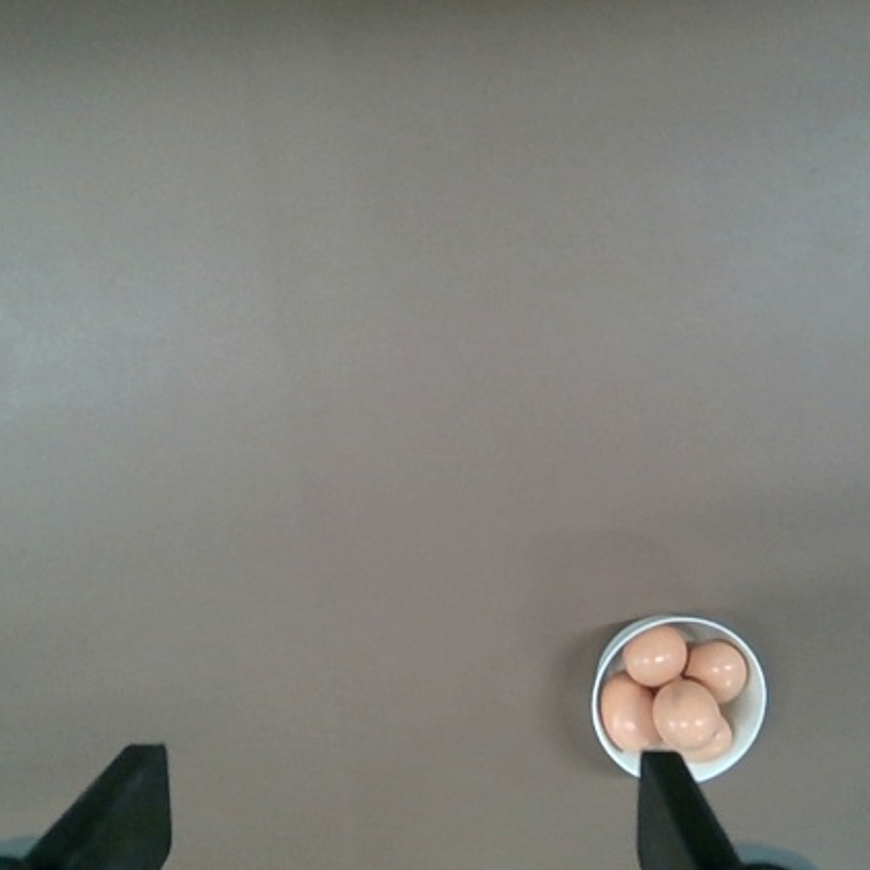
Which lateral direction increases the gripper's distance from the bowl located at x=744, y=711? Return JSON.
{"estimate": "left"}

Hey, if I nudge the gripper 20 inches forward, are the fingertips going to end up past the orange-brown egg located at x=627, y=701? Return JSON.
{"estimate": true}

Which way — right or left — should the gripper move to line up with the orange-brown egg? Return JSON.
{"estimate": "right"}

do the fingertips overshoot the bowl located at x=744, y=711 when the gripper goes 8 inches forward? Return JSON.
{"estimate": false}

